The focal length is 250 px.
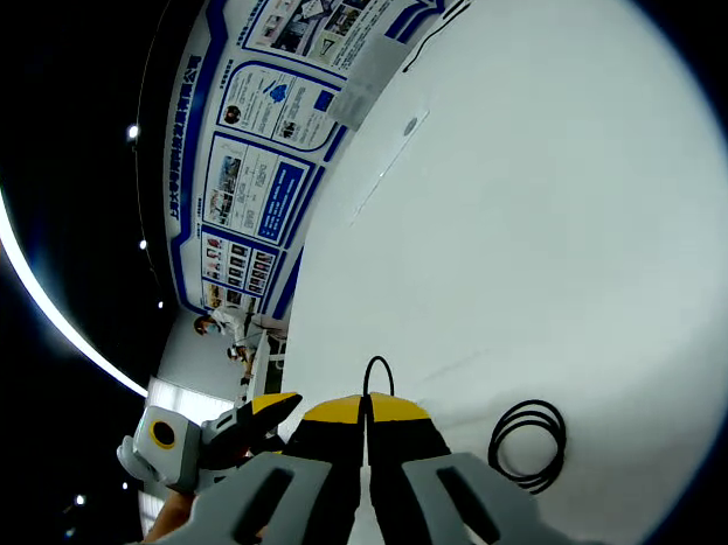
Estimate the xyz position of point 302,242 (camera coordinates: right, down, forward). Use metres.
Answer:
(-0.708, -0.349, 2.757)

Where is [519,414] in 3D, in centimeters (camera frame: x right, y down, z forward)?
(8.0, 7.3, 9.3)

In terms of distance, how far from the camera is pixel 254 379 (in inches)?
70.31

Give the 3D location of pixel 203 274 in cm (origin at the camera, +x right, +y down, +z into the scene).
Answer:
(-230.7, 2.0, 303.3)

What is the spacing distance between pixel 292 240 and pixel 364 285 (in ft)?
8.435

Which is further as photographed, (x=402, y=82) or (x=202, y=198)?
(x=202, y=198)

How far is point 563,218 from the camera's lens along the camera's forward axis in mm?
103

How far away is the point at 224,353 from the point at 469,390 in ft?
13.719

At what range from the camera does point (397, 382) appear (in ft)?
0.648

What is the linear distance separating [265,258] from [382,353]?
295.7 centimetres

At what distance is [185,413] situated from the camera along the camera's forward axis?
8.284 ft

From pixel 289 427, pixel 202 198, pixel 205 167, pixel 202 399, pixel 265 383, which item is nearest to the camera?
pixel 289 427

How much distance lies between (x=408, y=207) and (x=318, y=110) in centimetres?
193.0

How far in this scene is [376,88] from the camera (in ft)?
2.466

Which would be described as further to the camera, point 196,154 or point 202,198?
point 202,198

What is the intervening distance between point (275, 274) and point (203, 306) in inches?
67.36

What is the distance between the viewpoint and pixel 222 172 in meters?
2.003

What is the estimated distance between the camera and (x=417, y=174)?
0.949 feet

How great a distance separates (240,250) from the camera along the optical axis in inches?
109.01

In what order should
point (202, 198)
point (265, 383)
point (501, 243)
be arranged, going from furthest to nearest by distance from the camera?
point (202, 198)
point (265, 383)
point (501, 243)

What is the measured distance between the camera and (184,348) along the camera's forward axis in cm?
315.3

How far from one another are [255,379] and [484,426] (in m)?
1.966

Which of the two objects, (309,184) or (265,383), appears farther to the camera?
(309,184)
